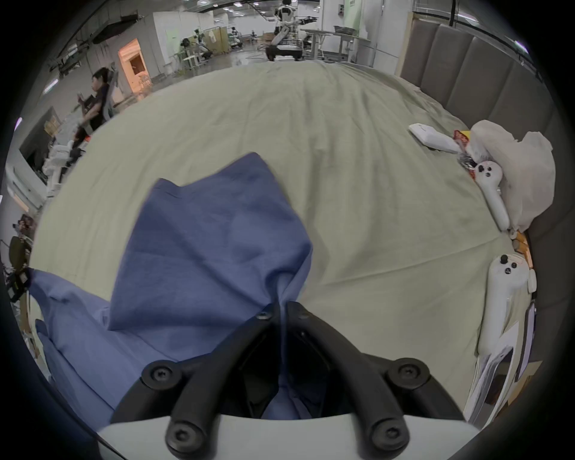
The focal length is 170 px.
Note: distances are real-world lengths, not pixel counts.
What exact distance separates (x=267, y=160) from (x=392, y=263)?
146 mm

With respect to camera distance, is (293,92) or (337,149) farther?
(293,92)

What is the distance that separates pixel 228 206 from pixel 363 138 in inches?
6.92

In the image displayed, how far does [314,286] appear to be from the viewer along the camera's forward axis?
0.11m

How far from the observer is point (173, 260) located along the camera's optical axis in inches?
4.78

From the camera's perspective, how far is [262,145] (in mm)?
171

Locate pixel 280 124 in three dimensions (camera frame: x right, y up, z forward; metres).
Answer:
(-0.009, 0.136, 0.191)

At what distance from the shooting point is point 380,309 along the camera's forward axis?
10.1cm

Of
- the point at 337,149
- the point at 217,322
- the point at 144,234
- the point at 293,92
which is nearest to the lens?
the point at 217,322

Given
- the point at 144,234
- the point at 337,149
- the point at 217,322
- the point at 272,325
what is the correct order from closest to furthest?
1. the point at 272,325
2. the point at 217,322
3. the point at 144,234
4. the point at 337,149

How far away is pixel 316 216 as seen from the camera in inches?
5.18

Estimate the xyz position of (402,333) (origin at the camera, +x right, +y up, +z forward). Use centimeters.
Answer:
(8.4, -7.6, 9.2)

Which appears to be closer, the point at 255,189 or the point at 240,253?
the point at 240,253

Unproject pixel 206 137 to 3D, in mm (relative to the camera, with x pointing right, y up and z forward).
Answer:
(-107, 123, 187)

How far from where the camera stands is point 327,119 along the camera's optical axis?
195 mm

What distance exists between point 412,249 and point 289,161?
13.9 cm

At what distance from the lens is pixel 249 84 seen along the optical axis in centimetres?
28.1

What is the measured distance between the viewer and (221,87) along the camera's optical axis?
11.31 inches

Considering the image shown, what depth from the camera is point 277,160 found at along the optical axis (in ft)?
0.52

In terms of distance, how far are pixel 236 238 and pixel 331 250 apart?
7.1cm

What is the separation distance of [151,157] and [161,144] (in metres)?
0.03

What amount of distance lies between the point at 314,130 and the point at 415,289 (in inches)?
7.80

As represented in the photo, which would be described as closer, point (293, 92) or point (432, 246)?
point (432, 246)
